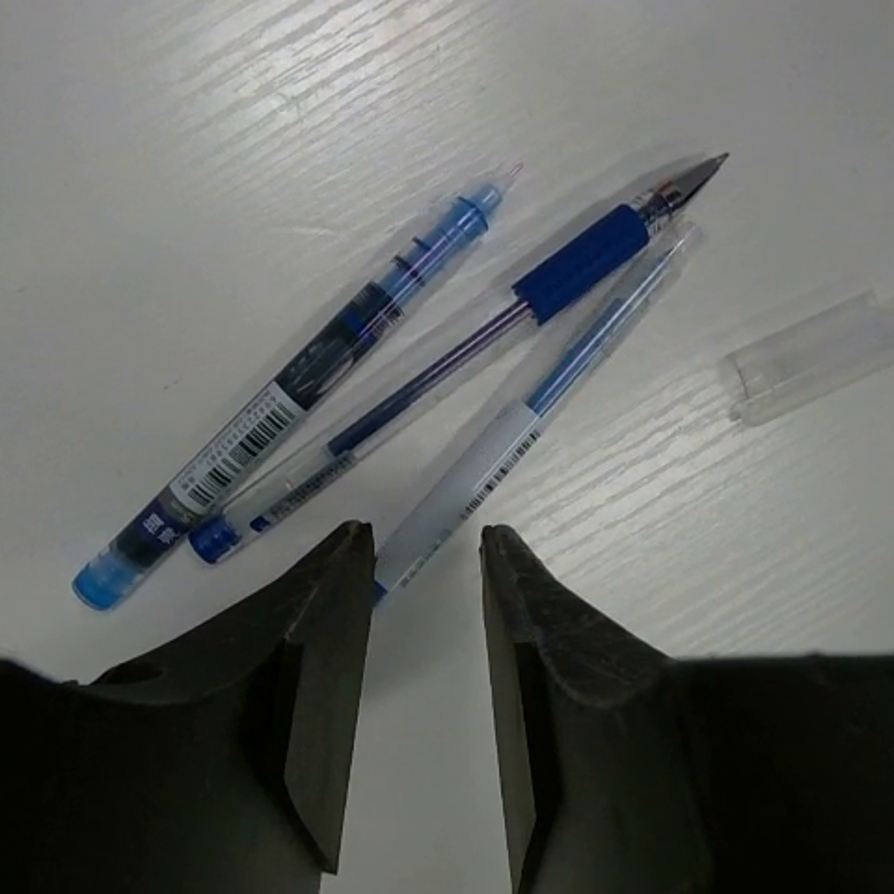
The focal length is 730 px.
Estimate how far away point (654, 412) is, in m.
0.163
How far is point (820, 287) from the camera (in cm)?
16.5
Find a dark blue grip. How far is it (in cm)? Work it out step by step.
Position in the image: (568, 274)
Edges: (528, 305), (641, 220)
Apparent span = √((641 - 528)² + (305 - 220)²) = 141 px
Physical span ≈ 2.9 cm
Depth = focal length · physical span / apparent span = 730 · 2.9 / 141 = 15.0 cm
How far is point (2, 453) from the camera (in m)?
0.141
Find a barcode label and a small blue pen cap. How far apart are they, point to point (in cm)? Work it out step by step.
Barcode label: at (257, 427), depth ≈ 14.2 cm
Small blue pen cap: at (108, 576), depth ≈ 14.3 cm
Gap in the image plane ≈ 4.2 cm
Depth gap = 14.3 - 14.2 = 0.1 cm
Straight-line distance = √(gap in the image plane² + depth gap²) = √(4.2² + 0.1²) = 4.2 cm
